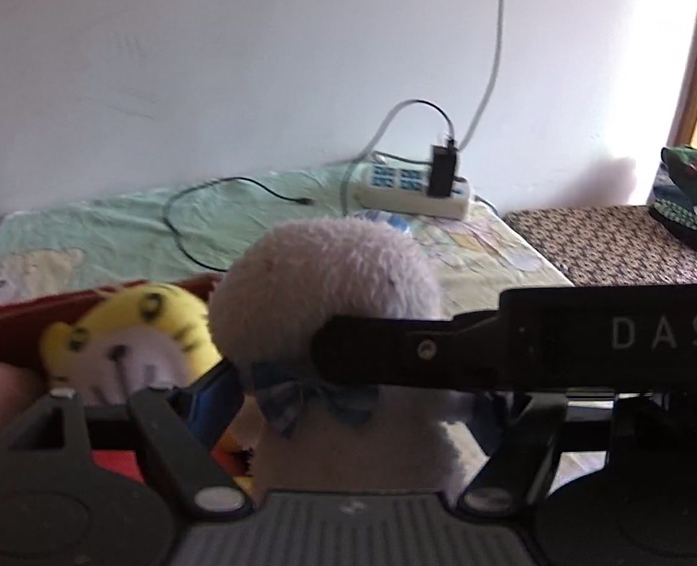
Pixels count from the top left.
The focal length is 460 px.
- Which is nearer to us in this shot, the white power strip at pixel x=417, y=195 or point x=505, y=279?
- point x=505, y=279
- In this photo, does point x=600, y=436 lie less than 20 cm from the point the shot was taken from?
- yes
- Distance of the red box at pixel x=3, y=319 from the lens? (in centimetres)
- 24.8 cm
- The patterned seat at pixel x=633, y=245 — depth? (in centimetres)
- 89.4 cm
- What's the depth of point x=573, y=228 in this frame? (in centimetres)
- 93.7 cm
